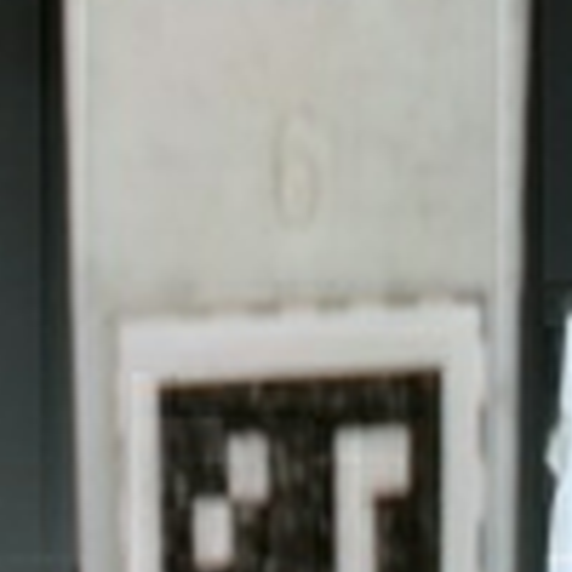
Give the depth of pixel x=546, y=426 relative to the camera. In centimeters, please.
13.5 cm
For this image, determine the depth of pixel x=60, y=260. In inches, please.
4.5 in
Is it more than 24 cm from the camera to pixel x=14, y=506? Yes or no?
No
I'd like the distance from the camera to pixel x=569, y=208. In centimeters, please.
12.9 cm
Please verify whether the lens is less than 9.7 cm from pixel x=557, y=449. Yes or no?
No
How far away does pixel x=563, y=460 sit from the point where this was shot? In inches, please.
5.4 in
